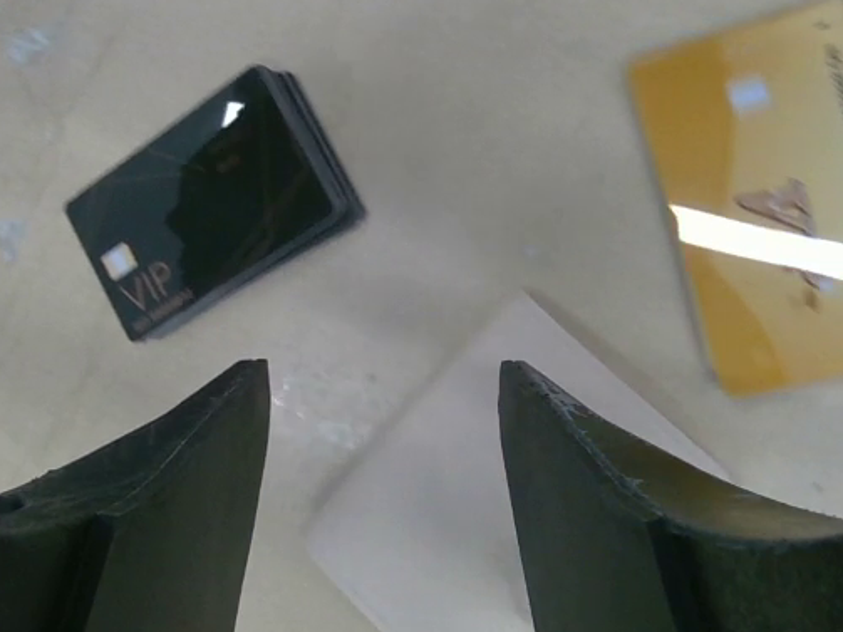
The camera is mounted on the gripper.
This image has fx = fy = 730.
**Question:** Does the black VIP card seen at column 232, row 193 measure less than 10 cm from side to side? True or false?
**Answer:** true

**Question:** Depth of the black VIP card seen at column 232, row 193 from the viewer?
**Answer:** 22.8 cm

